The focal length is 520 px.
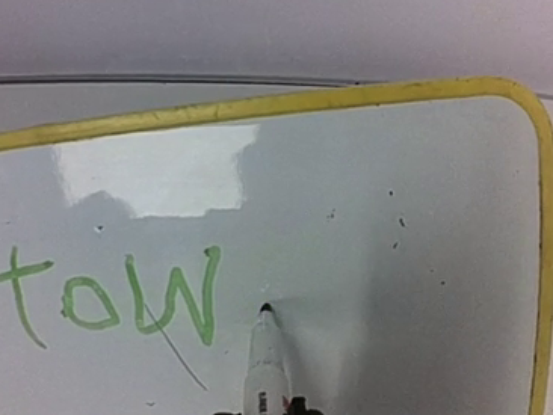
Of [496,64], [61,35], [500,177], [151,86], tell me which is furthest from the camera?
[61,35]

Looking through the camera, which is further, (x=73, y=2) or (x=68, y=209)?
(x=73, y=2)

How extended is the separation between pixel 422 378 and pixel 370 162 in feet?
0.23

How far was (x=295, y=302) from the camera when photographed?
150 mm

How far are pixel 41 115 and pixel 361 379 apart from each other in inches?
20.75

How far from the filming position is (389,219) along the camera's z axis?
14.3cm

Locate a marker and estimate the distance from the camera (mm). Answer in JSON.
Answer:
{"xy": [268, 390], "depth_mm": 102}

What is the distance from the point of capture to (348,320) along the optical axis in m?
0.15

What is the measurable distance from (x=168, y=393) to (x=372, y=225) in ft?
0.27

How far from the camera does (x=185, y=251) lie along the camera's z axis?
0.481 feet

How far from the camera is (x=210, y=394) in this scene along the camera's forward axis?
15.7 centimetres

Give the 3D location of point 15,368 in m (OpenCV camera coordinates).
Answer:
(-0.088, 0.057, 0.157)

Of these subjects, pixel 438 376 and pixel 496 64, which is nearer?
pixel 438 376

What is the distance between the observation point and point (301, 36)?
524 mm

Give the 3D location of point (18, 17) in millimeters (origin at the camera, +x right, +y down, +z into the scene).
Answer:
(-345, -251, 605)

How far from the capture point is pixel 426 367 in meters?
0.15

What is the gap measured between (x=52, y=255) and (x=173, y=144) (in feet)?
0.17

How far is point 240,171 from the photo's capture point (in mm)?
141
